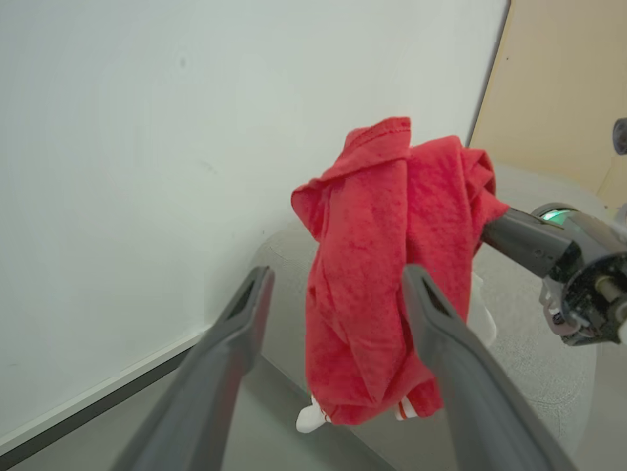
The spot at pixel <2, 369> is it farther from camera than the spot at pixel <617, 411>?
A) Yes B) No

B

How far off is the spot at pixel <150, 41> from the spot at pixel <162, 136>?
A) 261mm B) 128mm

B

Give me the range from the camera to the spot at pixel <361, 81>.
A) 537mm B) 803mm

B

Identify whichever of the spot at pixel <328, 106> and the spot at pixel <150, 41> lies farther from the camera.
A) the spot at pixel <328, 106> B) the spot at pixel <150, 41>

A

Can you tell if the spot at pixel <28, 433> is more than 200mm away from the camera?
A) No B) Yes

B

What's the camera depth reading for the spot at pixel <162, 136>?
A) 1011mm B) 506mm

B

What is the direct line distance between the spot at pixel <328, 106> and the spot at pixel <361, 81>?
A) 131mm B) 62mm

A

